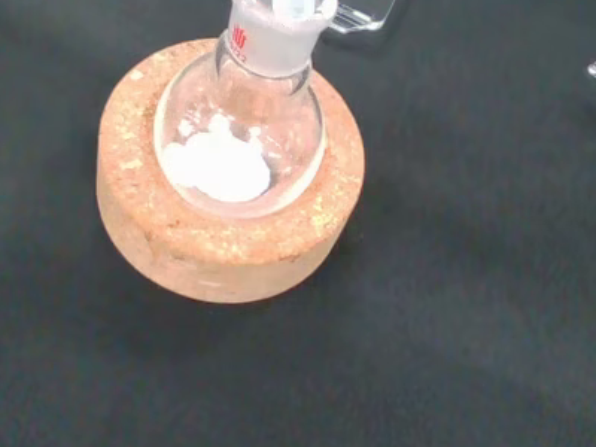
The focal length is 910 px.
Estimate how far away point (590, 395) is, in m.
0.29
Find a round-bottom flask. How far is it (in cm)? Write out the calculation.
Pixel: (239, 119)
Endpoints: (188, 67), (319, 111)
Span in pixels = √((319 - 188)² + (111 - 67)²) = 138 px
Physical span ≈ 3.8 cm
Depth = focal length · physical span / span in pixels = 910 · 3.8 / 138 = 25.1 cm
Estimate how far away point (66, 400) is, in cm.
24.7
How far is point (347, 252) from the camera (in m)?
0.29
